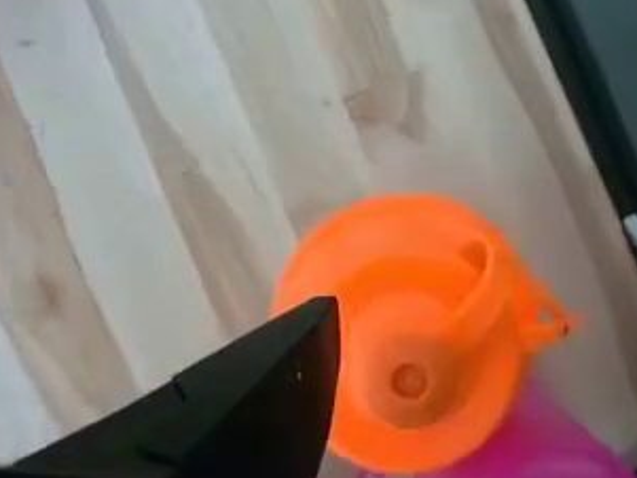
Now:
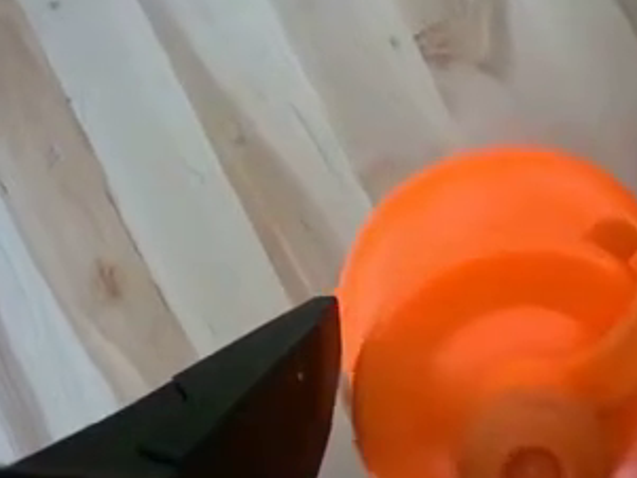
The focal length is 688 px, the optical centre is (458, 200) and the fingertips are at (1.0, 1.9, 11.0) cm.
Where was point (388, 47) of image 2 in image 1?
[321, 106]
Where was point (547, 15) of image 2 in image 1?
[456, 92]
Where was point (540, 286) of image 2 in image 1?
[428, 281]
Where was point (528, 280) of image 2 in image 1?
[420, 276]
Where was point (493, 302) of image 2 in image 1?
[397, 289]
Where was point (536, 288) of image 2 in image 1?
[425, 282]
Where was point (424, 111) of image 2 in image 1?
[348, 162]
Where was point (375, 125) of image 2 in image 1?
[305, 170]
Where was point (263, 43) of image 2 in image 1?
[212, 92]
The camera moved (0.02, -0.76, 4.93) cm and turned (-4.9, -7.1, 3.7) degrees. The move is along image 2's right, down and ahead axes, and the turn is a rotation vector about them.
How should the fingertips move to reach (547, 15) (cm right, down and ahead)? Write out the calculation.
Same point in image 1: (456, 92)
Lens distortion: small
With the camera's turn undone = (456, 92) rotated by (4.9, 7.1, -3.7) degrees = (533, 27)
Disparity in x = 533 - 547 = -14 px
Pixels from centre = 533 - 458 = 75 px
Depth = (focal length * move right - pixels from centre * move ahead) / disparity = (688 * 0.02 - 75 * 4.93) / (-14) = (13.76 - 369.75) / (-14) = -355.99 / (-14) = 25.4 cm
Right of the camera = (x - centre x) * depth / focal length = (547 - 458) * 25.4 / 688 = 3.3 cm
Down from the camera = (y - centre y) * depth / focal length = (15 - 200) * 25.4 / 688 = -6.8 cm
From the fingertips = (right, down, depth) - fingertips = (3.3, -6.8, 25.4) - (1.0, 1.9, 11.0) = (2.3, -8.7, 14.4) cm
Between the fingers? no
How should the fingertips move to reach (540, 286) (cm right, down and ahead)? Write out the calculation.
Same point in image 1: (428, 281)
Lens distortion: small
With the camera's turn undone = (428, 281) rotated by (4.9, 7.1, -3.7) degrees = (517, 221)
Disparity in y = 221 - 286 = -65 px
Pixels from centre = 221 - 200 = 21 px
Depth = (focal length * move down - pixels from centre * move ahead) / disparity = (688 * (-0.76) - 21 * 4.93) / (-65) = (-522.88 - 103.53) / (-65) = -626.41 / (-65) = 9.6 cm
Right of the camera = (x - centre x) * depth / focal length = (540 - 458) * 9.6 / 688 = 1.1 cm
Down from the camera = (y - centre y) * depth / focal length = (286 - 200) * 9.6 / 688 = 1.2 cm
From the fingertips = (right, down, depth) - fingertips = (1.1, 1.2, 9.6) - (1.0, 1.9, 11.0) = (0.1, -0.7, -1.4) cm
Between the fingers? maybe
